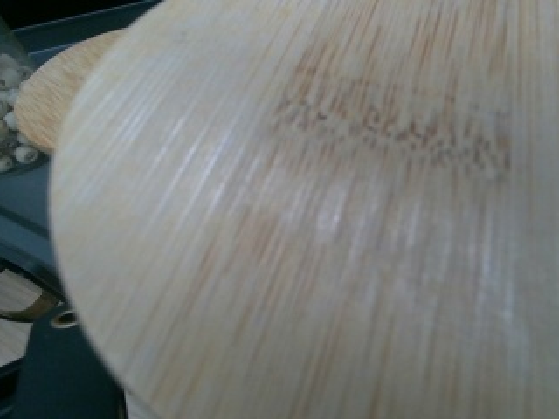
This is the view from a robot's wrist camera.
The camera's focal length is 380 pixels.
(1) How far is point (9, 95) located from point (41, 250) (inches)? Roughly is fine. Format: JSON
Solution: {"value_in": 4}
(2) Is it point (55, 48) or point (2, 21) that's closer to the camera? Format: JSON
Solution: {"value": "point (2, 21)"}
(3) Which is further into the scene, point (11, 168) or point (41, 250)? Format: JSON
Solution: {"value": "point (11, 168)"}
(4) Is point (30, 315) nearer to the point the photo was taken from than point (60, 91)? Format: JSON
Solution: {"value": false}
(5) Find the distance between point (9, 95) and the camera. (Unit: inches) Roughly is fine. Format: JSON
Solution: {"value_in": 8}
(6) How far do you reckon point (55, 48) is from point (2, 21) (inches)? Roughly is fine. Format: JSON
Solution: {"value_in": 5}
